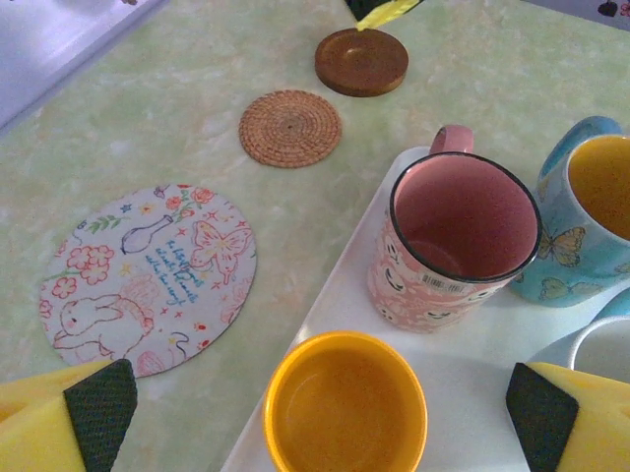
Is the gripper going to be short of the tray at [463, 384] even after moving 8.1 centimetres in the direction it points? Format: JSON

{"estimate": true}

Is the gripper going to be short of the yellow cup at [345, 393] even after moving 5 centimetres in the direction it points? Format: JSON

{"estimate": true}

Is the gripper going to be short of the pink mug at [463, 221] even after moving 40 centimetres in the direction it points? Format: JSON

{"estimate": false}

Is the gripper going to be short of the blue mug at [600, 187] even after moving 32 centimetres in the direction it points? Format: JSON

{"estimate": false}

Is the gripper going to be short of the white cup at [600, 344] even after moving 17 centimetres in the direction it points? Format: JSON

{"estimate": false}

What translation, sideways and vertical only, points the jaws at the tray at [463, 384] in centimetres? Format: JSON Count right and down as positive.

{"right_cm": 10.7, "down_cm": 16.5}

